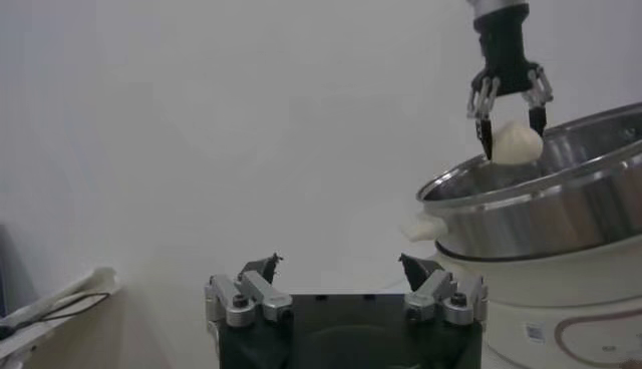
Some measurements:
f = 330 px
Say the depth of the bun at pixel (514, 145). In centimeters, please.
44.0 cm
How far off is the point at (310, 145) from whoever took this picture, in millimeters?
668 mm
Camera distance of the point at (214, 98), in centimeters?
63.6 cm
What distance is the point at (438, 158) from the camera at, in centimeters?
72.5 cm
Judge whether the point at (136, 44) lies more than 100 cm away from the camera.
No
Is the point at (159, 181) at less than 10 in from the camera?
No
